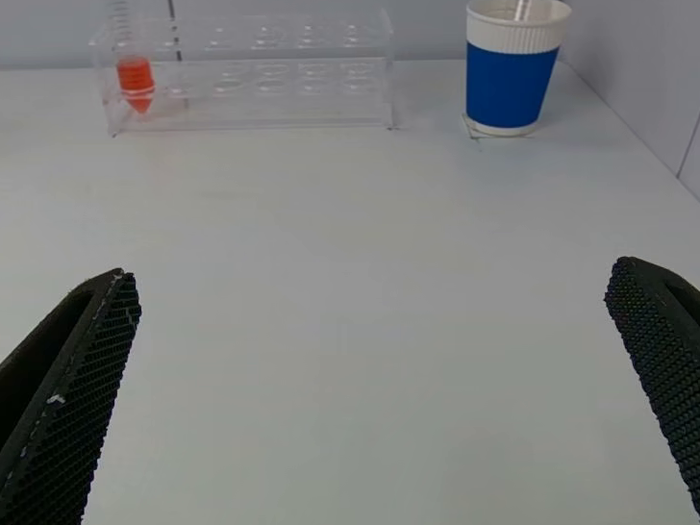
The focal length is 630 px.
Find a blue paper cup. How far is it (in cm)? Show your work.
Pixel: (510, 44)
Endpoints: (516, 135), (519, 21)
Size in the image = √((519 - 516)² + (135 - 21)²) = 114 px
Actual size ≈ 8.8 cm
Depth = focal length · actual size / size in the image = 630 · 8.8 / 114 = 48.6 cm
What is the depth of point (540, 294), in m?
0.346
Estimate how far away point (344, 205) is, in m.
0.425
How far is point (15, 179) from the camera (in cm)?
46.4
